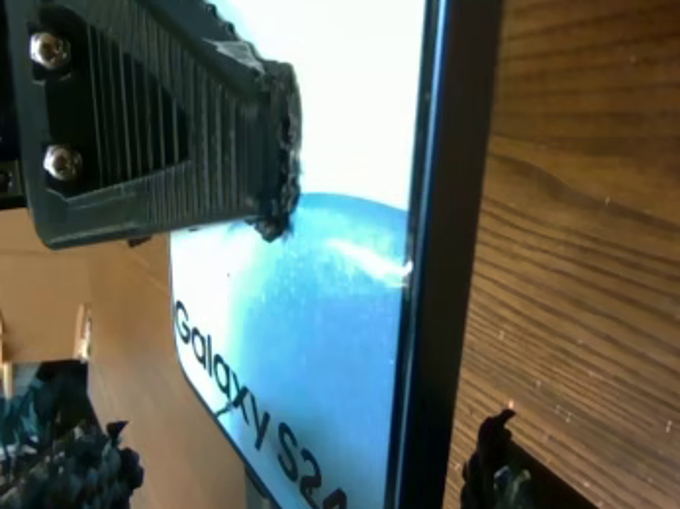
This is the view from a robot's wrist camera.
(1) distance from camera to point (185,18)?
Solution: 3.2 in
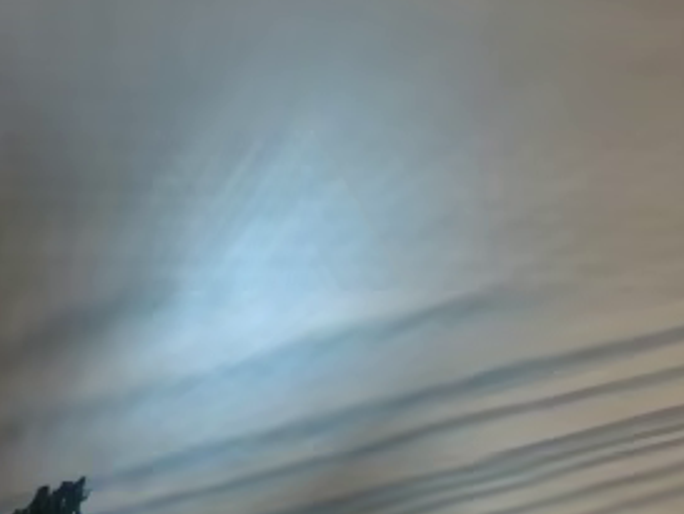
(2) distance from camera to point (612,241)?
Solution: 8.5 in
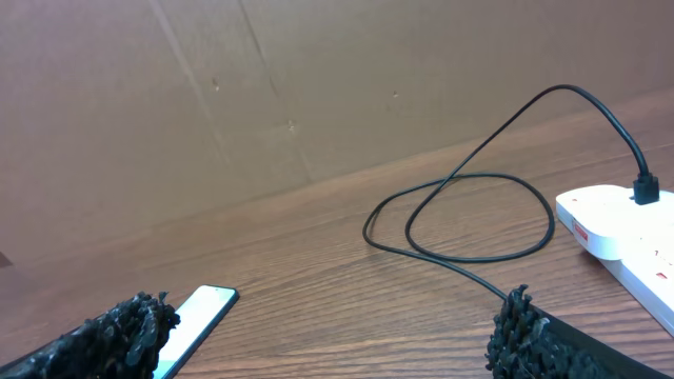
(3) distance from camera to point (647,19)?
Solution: 19.0 in
